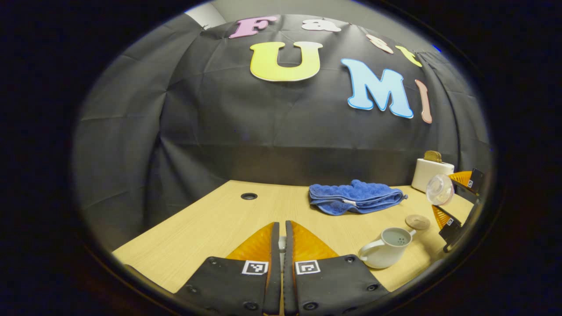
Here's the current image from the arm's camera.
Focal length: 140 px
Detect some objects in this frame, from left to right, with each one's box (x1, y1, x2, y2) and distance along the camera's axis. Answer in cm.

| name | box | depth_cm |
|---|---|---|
| yellow letter U | [250, 42, 323, 81] | 45.8 |
| blue towel | [309, 180, 407, 215] | 38.5 |

